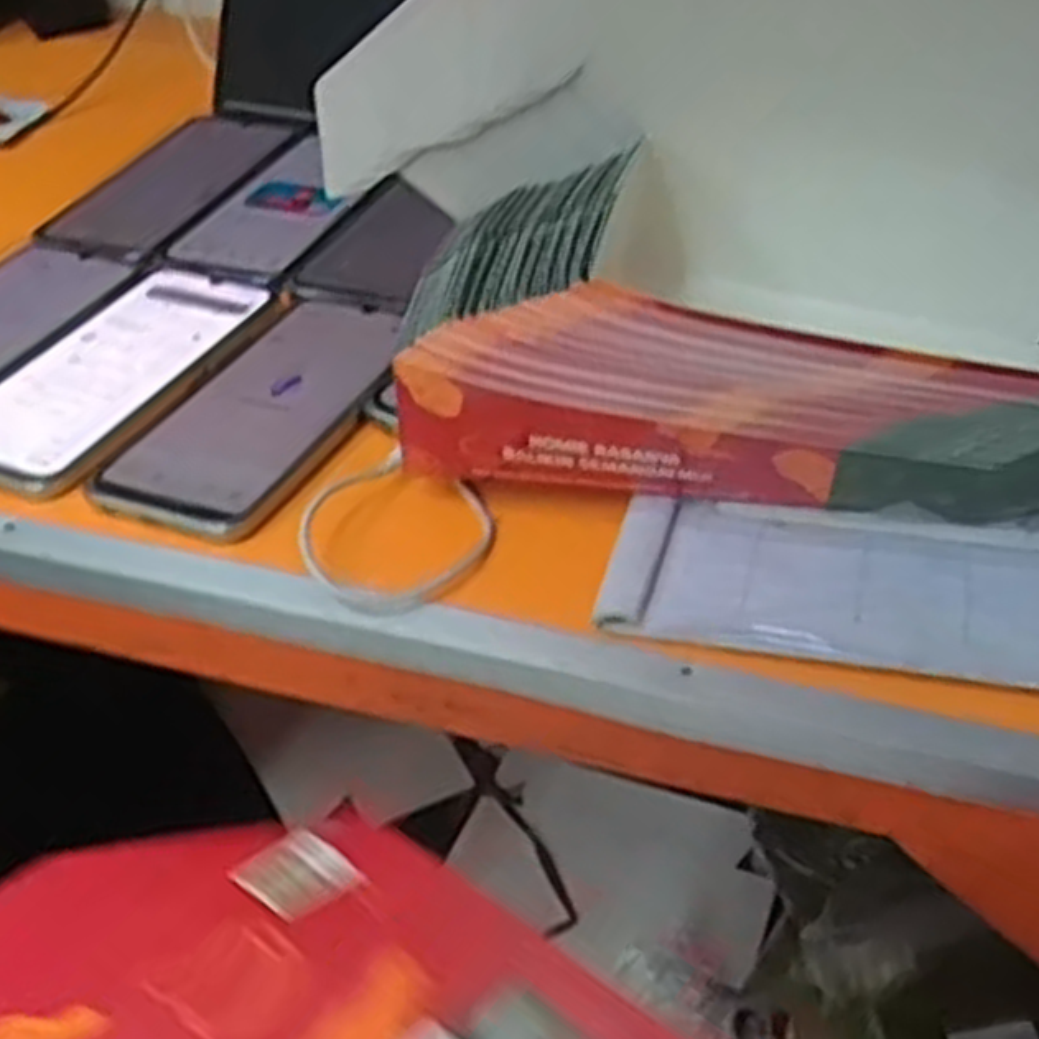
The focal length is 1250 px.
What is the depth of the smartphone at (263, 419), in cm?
56.3
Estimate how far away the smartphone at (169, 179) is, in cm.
75.2
